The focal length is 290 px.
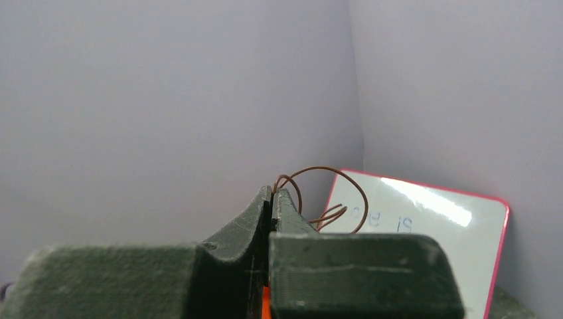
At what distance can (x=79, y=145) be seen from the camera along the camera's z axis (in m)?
0.591

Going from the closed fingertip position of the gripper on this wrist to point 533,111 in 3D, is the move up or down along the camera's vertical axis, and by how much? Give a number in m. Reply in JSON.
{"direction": "up", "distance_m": 0.096}

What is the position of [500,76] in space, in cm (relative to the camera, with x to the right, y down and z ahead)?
(37.7, -14.4, 50.2)

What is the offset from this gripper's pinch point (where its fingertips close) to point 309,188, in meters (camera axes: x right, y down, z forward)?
(0.081, 0.080, 0.790)

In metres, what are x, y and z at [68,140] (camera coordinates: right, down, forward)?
(-0.443, -0.036, 0.578)

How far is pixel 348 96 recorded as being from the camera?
0.871m

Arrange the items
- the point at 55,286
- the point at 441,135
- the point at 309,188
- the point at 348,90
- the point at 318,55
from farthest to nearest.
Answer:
the point at 309,188 > the point at 348,90 > the point at 318,55 > the point at 441,135 > the point at 55,286

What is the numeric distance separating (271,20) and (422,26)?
33.4cm

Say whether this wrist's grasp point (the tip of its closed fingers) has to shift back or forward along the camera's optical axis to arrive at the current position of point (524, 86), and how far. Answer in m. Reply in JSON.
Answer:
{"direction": "forward", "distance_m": 0.325}

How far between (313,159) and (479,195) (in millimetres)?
443

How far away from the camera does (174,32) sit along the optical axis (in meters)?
0.596

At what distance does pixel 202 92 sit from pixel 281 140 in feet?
0.851

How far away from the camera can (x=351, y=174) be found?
828mm

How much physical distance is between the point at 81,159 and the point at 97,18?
0.285 meters

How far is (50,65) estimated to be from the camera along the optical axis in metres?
0.521

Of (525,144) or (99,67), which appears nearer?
(525,144)

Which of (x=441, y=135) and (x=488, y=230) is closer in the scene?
(x=488, y=230)

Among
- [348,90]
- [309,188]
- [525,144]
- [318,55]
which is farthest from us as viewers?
[309,188]

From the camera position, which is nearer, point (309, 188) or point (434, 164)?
point (434, 164)

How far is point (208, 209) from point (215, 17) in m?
0.481

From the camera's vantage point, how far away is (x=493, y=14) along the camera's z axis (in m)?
0.475

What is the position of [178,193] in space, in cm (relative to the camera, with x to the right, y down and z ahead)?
(-27.5, 9.1, 73.3)

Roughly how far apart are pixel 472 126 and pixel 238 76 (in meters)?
0.526

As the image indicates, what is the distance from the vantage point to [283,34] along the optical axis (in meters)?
0.706

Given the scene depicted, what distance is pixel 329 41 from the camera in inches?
30.38

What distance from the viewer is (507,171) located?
1.823ft

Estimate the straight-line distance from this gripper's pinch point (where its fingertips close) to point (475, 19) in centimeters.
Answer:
55.6
